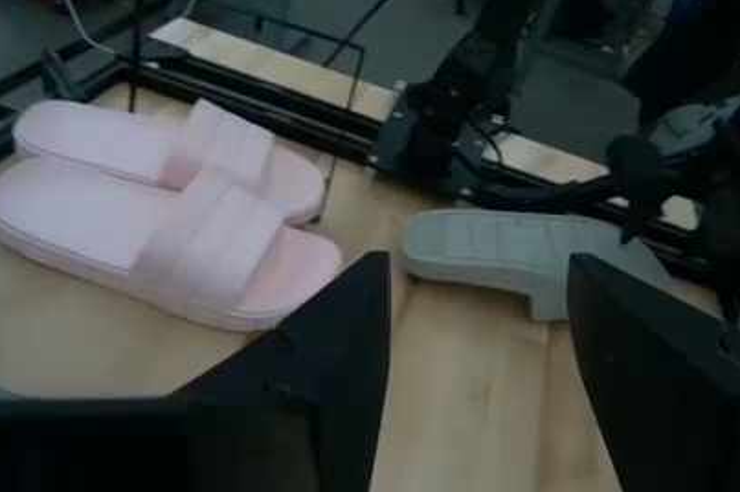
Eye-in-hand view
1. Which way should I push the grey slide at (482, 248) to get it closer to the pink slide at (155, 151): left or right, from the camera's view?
left
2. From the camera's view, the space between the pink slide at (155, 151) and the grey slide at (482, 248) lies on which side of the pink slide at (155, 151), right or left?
right
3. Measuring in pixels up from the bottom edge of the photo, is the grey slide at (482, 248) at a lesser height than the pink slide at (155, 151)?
yes
